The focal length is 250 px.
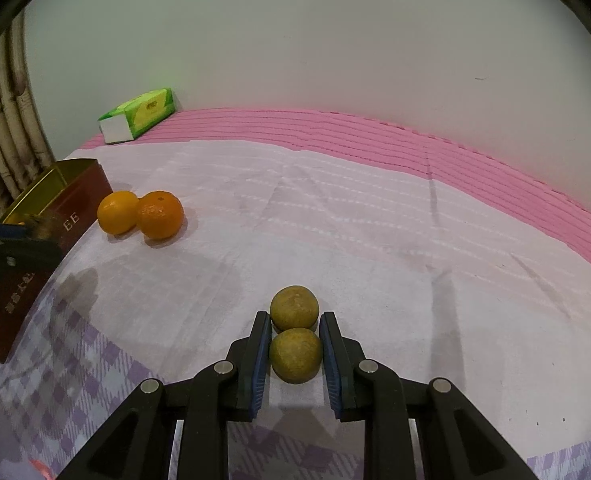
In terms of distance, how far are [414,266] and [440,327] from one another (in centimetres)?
4.8

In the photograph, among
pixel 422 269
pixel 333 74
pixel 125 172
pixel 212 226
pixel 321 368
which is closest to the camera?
pixel 321 368

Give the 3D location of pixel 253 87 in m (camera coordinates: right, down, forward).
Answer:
(-0.071, -0.262, 0.361)

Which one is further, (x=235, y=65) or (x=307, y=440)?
(x=235, y=65)

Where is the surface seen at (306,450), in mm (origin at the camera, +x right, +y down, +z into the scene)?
(5, 94, 81)

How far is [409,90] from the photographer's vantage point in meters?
0.290

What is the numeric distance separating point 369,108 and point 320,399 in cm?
38.0

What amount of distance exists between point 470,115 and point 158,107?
54.2 centimetres

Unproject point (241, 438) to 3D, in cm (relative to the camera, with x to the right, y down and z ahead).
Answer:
(-2.5, 9.1, 8.5)

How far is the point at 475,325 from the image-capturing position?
121mm

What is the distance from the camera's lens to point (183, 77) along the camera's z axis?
0.367 m

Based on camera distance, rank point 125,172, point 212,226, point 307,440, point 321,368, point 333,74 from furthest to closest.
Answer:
point 333,74, point 125,172, point 212,226, point 321,368, point 307,440

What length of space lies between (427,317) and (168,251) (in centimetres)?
18.1

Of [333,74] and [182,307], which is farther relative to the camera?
[333,74]

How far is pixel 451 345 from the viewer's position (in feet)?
0.374

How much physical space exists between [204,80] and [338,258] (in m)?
0.421

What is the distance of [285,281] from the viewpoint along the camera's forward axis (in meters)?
0.147

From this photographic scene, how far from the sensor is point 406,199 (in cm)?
20.8

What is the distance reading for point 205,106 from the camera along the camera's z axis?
40.8 centimetres

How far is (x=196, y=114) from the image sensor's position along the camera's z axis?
392 mm

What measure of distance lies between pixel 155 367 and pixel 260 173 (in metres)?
0.189

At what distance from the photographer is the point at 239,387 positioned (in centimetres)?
6.7

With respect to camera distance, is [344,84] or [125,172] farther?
[344,84]
